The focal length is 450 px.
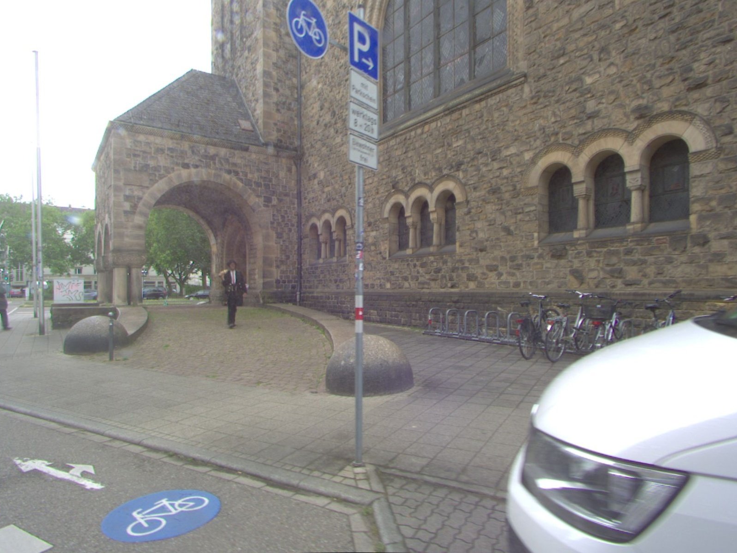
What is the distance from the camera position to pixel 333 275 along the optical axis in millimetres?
17087

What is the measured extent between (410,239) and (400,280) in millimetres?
1648

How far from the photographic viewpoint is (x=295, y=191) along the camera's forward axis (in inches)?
757

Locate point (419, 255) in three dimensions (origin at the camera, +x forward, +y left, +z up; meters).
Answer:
(13.22, -1.49, 0.58)

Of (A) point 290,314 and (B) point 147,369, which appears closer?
(B) point 147,369

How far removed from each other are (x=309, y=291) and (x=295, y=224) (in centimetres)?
291

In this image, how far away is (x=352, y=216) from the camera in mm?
16102

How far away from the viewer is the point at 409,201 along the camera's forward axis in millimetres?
13654

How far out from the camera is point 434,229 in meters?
12.9

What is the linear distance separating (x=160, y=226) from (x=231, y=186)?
169ft

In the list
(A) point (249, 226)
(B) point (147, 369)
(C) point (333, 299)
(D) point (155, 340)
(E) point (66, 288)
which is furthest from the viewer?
(E) point (66, 288)

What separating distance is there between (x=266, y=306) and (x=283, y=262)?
6.39 ft

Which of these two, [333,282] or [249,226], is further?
[249,226]

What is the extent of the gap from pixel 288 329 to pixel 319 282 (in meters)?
5.36

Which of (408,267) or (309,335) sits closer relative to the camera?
(309,335)

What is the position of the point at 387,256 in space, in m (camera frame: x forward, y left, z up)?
(14.51, -0.59, 0.61)

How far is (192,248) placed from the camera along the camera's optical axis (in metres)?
72.6

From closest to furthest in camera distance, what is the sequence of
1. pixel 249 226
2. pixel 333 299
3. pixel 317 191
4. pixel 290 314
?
pixel 290 314, pixel 333 299, pixel 317 191, pixel 249 226

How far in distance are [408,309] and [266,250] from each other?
24.8 feet

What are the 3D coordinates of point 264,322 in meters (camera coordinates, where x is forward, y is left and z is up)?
(14.14, 3.29, -1.38)

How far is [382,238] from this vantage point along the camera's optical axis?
48.0ft

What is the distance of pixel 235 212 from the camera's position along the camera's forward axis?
2007cm

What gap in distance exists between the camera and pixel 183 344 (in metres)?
10.4
